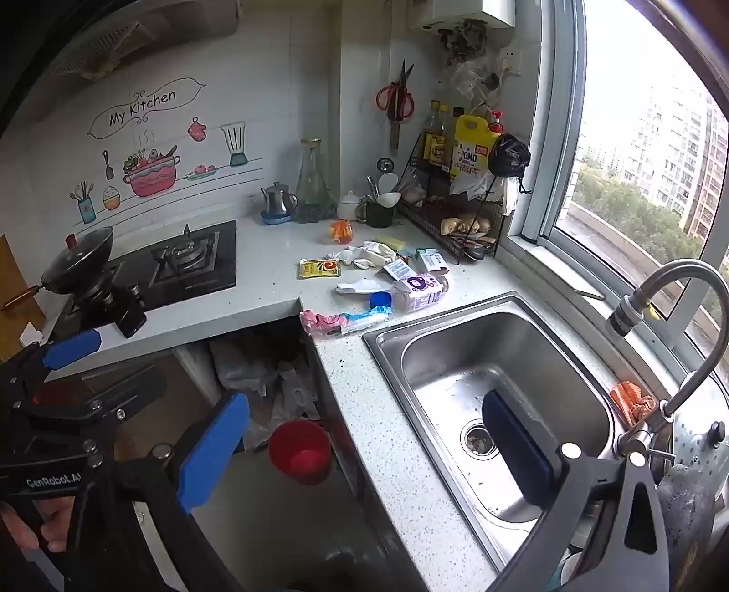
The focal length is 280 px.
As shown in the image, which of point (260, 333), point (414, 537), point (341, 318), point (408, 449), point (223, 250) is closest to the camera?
point (414, 537)

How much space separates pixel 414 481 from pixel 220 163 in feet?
3.211

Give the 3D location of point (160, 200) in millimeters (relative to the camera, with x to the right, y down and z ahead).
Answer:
(-698, -370, 694)

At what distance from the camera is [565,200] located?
522mm

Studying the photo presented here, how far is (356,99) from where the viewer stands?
2.102ft

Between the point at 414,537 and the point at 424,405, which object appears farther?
the point at 424,405

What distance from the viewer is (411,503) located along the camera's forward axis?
261 millimetres

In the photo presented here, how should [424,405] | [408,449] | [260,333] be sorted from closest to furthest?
[408,449], [424,405], [260,333]

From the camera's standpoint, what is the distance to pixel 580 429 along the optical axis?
0.389 metres

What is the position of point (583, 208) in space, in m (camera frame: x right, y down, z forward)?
(0.550, -0.250, 0.491)

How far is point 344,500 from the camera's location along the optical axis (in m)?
0.871

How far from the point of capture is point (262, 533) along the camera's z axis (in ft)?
2.410

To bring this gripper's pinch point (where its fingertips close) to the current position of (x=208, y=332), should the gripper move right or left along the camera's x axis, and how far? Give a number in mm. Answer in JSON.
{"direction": "left", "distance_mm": 326}

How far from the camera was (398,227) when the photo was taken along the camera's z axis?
2.688 feet

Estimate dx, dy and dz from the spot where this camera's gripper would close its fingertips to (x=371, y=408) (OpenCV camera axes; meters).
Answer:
(0.009, 0.104, 0.236)

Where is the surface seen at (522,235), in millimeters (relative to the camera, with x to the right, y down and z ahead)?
(437, -202, 651)

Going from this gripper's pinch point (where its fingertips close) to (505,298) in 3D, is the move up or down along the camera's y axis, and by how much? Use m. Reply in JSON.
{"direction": "up", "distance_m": 0.057}

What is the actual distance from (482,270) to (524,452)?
0.646 meters

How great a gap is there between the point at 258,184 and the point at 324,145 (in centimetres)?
26.5

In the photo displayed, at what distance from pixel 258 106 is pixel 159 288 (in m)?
0.627

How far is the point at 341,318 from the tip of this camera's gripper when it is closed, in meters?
0.331

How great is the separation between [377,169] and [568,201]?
1.939ft

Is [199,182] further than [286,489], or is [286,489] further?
[286,489]

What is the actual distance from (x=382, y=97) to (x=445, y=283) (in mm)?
590

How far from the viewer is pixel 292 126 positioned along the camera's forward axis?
744 mm

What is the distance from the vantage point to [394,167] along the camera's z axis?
2.679 feet
